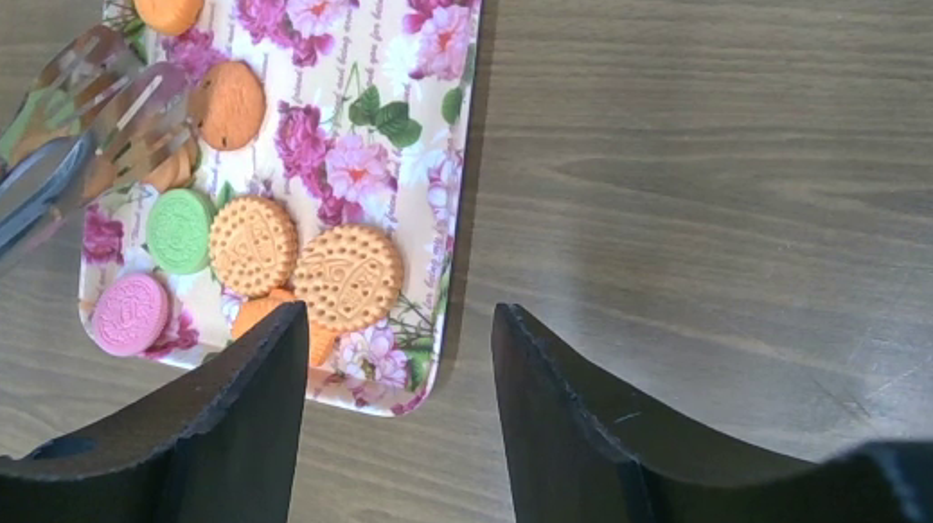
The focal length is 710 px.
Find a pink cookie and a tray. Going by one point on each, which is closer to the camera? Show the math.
Pink cookie: at (132, 310), depth ≈ 36.3 cm
Tray: at (347, 0), depth ≈ 32.0 cm
Comparison: 32.0 < 36.3
Closer to the camera: tray
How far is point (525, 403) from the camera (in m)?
0.118
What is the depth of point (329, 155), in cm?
32.4
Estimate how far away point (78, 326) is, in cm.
40.5
